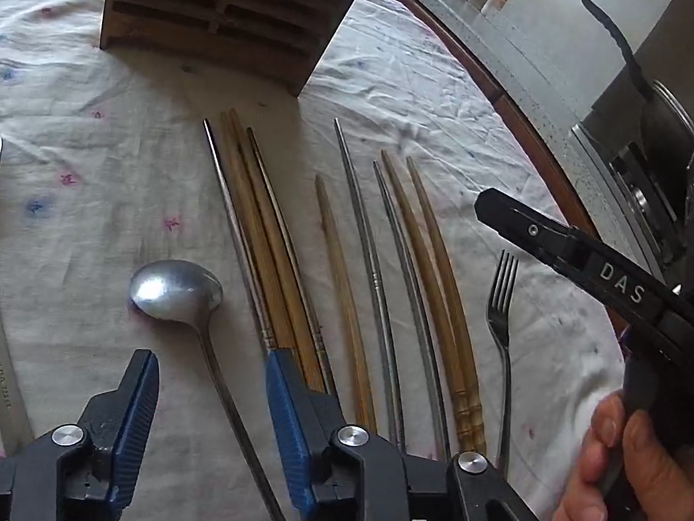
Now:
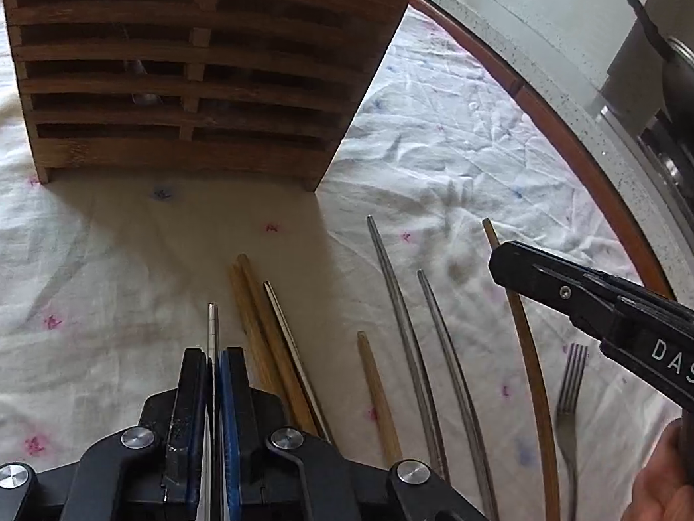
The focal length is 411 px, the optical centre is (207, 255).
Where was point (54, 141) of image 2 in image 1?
[122, 16]
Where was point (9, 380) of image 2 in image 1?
[58, 139]
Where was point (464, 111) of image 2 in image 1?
[436, 91]
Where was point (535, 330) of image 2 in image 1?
[469, 239]
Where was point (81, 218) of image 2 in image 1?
[128, 69]
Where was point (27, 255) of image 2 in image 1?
[86, 79]
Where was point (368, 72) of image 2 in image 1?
[341, 9]
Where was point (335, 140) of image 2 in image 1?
[315, 55]
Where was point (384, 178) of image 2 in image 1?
[352, 104]
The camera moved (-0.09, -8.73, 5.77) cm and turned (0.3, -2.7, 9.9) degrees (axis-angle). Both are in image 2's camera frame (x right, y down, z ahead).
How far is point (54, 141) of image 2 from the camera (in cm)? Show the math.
Match in image 1: (122, 16)
Lens distortion: too large to triangulate
Estimated depth ≈ 16.5 cm
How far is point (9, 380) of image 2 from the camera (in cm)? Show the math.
Match in image 1: (58, 139)
Lens distortion: too large to triangulate
Estimated depth ≈ 13.0 cm
